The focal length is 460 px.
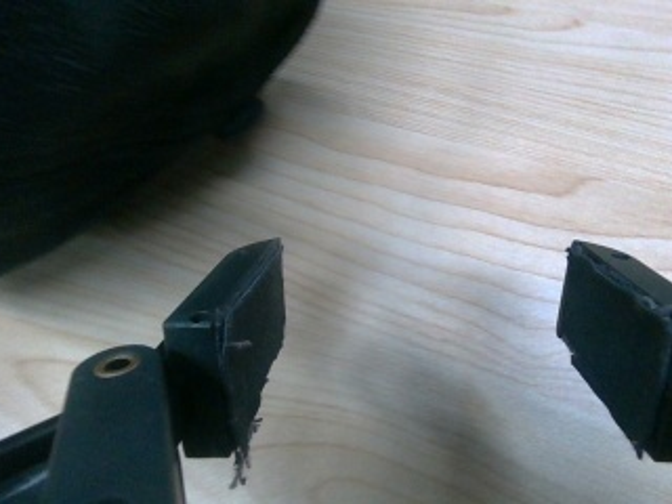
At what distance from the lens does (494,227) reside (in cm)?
15.6

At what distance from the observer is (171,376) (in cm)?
6.5

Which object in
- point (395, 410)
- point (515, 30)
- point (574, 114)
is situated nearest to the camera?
point (395, 410)

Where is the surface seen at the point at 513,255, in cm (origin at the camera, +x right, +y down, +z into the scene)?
(6.0, 0.1, 15.0)

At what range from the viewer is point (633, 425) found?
0.233ft

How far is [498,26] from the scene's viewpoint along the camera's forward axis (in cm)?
21.1

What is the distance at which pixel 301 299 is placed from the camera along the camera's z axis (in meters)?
0.150

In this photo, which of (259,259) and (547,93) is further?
(547,93)

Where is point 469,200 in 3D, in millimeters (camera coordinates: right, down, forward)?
(49, -19, 162)

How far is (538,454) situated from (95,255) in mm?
155

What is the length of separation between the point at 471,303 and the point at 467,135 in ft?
0.239

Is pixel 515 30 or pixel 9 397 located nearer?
pixel 9 397

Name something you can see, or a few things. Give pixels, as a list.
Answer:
- cap (70,116)

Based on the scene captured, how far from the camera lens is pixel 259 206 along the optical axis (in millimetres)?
170

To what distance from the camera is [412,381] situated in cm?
13.3

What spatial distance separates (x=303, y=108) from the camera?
0.634ft

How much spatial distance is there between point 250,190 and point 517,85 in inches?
4.78

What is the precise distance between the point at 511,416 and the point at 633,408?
0.191 ft
